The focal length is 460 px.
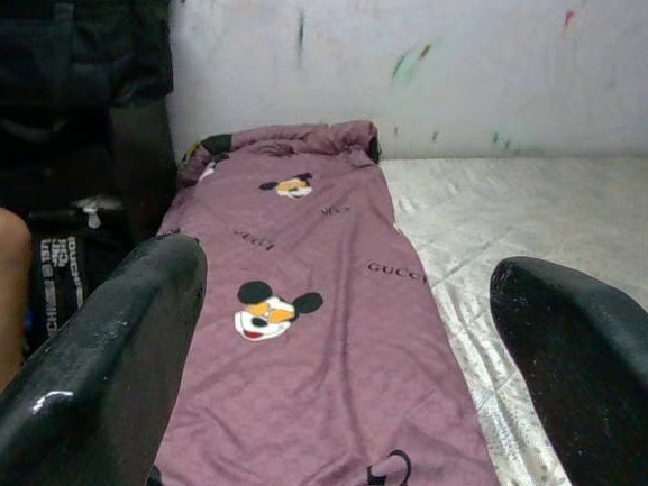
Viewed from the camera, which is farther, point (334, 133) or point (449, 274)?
point (334, 133)

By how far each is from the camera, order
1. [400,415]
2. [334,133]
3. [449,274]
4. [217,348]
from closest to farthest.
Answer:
[400,415], [217,348], [449,274], [334,133]

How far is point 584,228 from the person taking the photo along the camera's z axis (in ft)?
3.162

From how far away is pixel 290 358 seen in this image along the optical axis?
0.595 m

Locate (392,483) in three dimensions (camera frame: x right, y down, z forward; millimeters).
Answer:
(63, 222, 422)

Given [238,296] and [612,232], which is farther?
[612,232]

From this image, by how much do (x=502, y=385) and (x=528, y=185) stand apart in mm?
756

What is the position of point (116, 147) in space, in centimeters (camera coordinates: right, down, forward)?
(-46.4, -21.3, 100.8)

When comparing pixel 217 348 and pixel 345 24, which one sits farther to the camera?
pixel 345 24

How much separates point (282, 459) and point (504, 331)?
43.1cm

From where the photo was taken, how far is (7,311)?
888 millimetres

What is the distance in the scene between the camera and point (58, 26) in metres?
0.843

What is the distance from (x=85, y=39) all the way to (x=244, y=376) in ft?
2.368

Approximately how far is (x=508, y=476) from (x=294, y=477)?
22.2 cm

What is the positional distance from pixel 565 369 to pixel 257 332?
597mm

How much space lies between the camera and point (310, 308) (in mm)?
689

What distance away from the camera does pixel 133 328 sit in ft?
0.212

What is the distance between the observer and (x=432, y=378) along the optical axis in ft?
1.772

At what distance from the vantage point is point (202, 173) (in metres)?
1.245

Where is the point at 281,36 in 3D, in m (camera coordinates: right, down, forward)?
(-0.118, -0.570, 1.245)

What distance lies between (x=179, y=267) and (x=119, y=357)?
0.027 m

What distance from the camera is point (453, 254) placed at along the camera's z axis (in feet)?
2.866

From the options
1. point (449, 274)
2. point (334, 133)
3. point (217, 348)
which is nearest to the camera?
point (217, 348)
